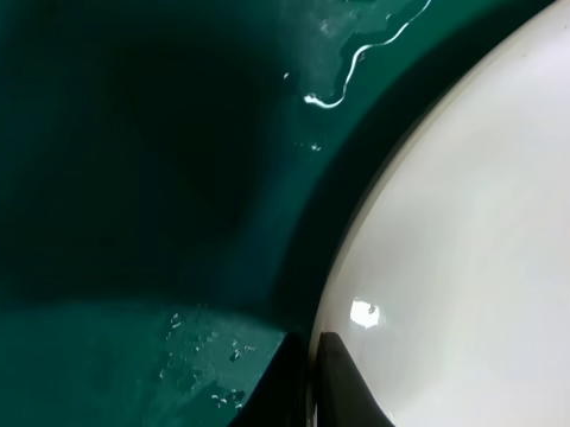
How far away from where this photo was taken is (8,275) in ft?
0.29

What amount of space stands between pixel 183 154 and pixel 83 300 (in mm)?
43

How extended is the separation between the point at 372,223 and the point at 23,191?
0.251 feet

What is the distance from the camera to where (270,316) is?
0.330 ft

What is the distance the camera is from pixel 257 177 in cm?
8.8

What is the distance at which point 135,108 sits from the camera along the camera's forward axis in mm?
80

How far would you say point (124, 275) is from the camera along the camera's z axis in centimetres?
9.2

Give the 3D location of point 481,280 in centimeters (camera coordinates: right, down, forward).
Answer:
(5.5, 1.9, 10.4)

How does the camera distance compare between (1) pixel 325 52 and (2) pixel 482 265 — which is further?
(2) pixel 482 265

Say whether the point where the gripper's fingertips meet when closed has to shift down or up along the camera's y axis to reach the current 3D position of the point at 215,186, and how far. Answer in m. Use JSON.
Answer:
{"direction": "up", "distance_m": 0.040}

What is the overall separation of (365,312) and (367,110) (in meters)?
0.05

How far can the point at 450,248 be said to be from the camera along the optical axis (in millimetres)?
99

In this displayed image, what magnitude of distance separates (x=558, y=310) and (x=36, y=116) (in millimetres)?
148

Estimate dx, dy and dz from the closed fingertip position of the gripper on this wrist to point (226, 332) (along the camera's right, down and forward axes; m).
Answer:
(-0.021, -0.003, 0.006)

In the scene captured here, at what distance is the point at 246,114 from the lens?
83 millimetres

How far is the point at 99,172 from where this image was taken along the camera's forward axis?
0.08m

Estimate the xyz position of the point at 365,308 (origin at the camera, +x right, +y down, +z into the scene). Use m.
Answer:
(0.021, 0.025, 0.100)

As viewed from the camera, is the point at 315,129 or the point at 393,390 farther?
the point at 393,390

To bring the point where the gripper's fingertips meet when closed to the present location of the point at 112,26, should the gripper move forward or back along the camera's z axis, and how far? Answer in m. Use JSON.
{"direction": "back", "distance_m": 0.021}

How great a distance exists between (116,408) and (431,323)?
0.09 meters

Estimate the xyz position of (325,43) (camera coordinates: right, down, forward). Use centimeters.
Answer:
(0.9, -3.6, 8.0)

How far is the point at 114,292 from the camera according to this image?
0.09 metres

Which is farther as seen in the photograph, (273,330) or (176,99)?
(273,330)

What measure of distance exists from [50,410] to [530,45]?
0.486 feet

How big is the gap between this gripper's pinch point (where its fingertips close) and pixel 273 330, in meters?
0.01
